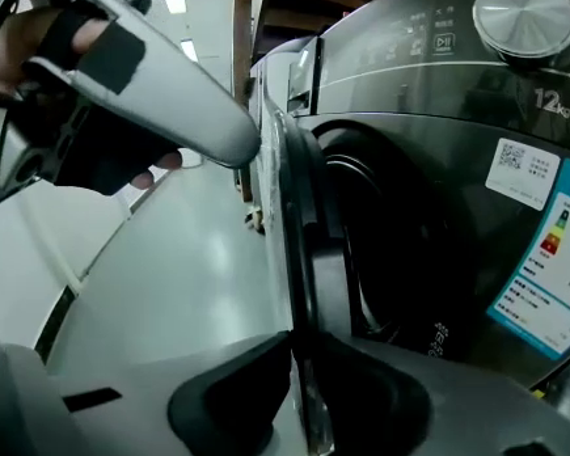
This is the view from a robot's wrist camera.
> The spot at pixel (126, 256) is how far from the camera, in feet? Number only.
4.2
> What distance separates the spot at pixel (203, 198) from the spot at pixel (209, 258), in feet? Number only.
4.0
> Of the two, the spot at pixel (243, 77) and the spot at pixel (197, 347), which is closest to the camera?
spot at pixel (197, 347)
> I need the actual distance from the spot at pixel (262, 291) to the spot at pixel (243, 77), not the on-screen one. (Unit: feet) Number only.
5.5
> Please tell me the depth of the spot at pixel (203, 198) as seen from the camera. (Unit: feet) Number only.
7.4
